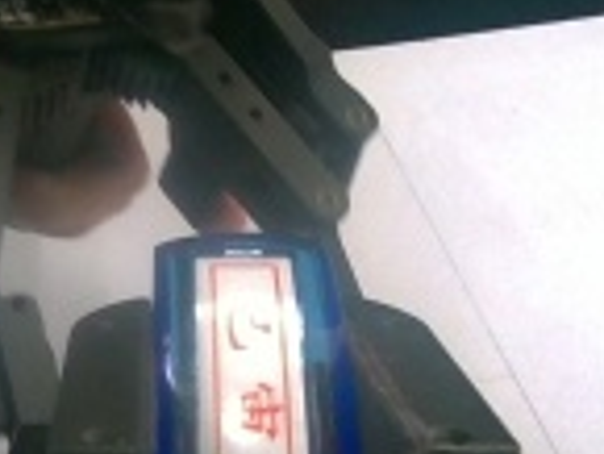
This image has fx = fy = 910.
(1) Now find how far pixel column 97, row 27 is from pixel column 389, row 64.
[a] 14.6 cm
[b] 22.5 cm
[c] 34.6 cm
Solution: [c] 34.6 cm
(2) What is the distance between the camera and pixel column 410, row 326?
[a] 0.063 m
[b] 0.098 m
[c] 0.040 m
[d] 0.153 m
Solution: [b] 0.098 m
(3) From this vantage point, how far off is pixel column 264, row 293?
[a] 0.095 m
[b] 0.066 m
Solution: [a] 0.095 m
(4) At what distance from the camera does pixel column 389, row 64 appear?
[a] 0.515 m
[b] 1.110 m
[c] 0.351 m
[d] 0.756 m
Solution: [a] 0.515 m
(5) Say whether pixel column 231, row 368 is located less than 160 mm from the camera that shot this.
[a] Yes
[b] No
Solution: [a] Yes
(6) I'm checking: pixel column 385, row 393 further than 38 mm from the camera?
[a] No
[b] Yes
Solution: [b] Yes
